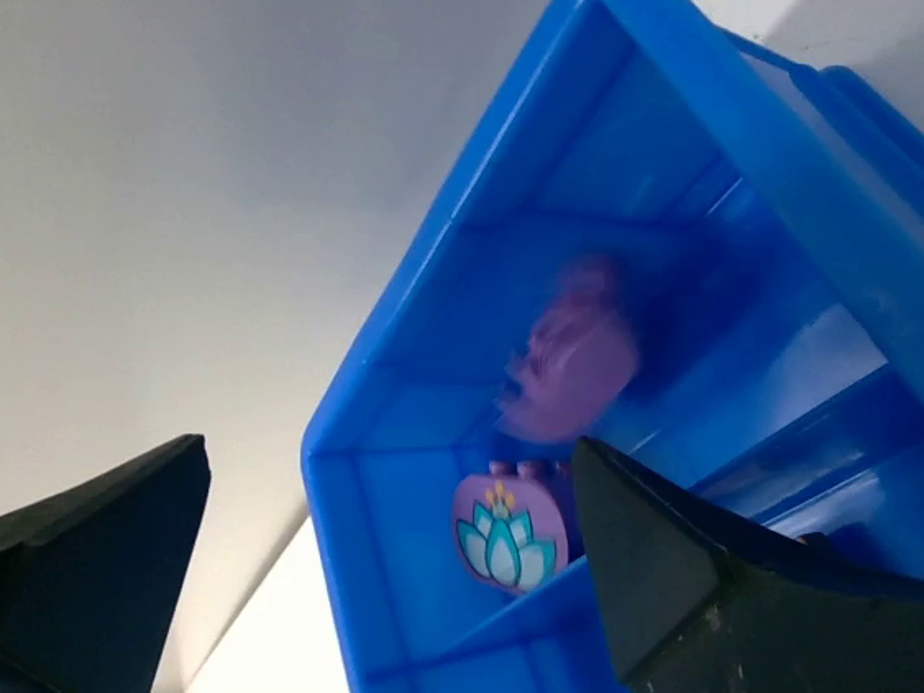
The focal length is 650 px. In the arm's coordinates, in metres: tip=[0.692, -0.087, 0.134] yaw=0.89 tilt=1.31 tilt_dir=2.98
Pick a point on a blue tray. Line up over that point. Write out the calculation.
Blue tray: pixel (473, 243)
Going straight down, the gripper lands at: (683, 452)
Error right in the image: about -0.005 m
Error up in the image: about 0.055 m
Image right, in the arm's axes = (cos(yaw), sin(yaw)) = (cos(0.89), sin(0.89)) = (0.629, 0.777)
Image up, in the arm's axes = (-sin(yaw), cos(yaw)) = (-0.777, 0.629)
Move = error right * image right + error up * image up = -0.005 * (0.629, 0.777) + 0.055 * (-0.777, 0.629) = (-0.046, 0.031) m
New position = tip + move = (0.692, -0.087) + (-0.046, 0.031) = (0.646, -0.056) m
Distance to move = sqrt((-0.046)^2 + 0.031^2) = 0.055 m
Lined up before moving (within 0.02 m)? 0.055 >= 0.02, so no
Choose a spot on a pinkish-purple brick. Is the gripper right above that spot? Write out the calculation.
Pinkish-purple brick: pixel (571, 358)
Going straight down, the gripper lands at: (683, 452)
Error right in the image: about -0.011 m
Error up in the image: about 0.027 m
Image right, in the arm's axes = (cos(yaw), sin(yaw)) = (cos(0.89), sin(0.89)) = (0.629, 0.777)
Image up, in the arm's axes = (-sin(yaw), cos(yaw)) = (-0.777, 0.629)
Move = error right * image right + error up * image up = -0.011 * (0.629, 0.777) + 0.027 * (-0.777, 0.629) = (-0.028, 0.008) m
New position = tip + move = (0.692, -0.087) + (-0.028, 0.008) = (0.664, -0.079) m
Distance to move = sqrt((-0.028)^2 + 0.008^2) = 0.029 m
Lined up (within 0.02 m)? 0.029 >= 0.02, so no
